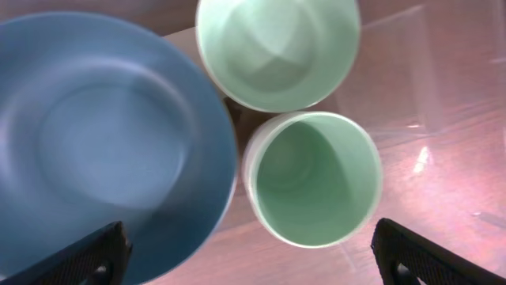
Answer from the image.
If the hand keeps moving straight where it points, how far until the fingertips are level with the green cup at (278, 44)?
It's 7.2 in.
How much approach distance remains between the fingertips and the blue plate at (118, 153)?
Something like 5.2 in.
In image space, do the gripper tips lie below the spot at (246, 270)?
No.
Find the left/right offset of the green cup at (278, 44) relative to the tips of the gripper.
0.9 in to the right or so.
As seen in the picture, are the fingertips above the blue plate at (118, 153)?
No.
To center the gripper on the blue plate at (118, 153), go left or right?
The answer is left.
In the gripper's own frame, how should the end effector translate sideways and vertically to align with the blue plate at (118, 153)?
It's 4.8 in to the left and 1.5 in down.
